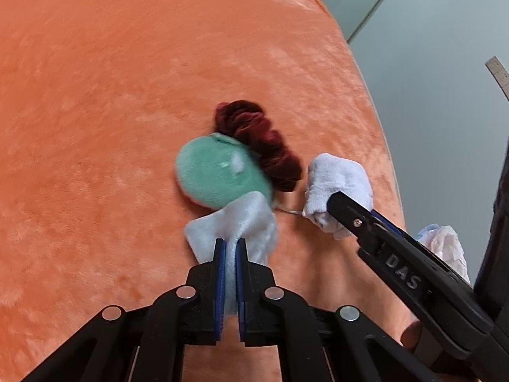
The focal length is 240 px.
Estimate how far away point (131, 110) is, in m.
0.19
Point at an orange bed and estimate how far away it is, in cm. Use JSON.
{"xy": [72, 123], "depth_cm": 16.3}
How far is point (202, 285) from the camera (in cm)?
8.2
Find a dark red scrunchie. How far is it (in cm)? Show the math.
Pixel: (257, 141)
Opposite edges: (220, 103), (300, 179)
Size in the image = √((300 − 220)² + (179 − 103)²) = 110 px
Real size ≈ 8.3 cm
Depth = focal length × real size / size in the image = 240 × 8.3 / 110 = 18.1 cm
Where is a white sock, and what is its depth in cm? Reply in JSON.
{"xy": [338, 178], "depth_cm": 18.0}
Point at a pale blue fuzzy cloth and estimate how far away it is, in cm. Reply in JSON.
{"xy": [229, 227], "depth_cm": 12.9}
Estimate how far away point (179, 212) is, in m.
0.17
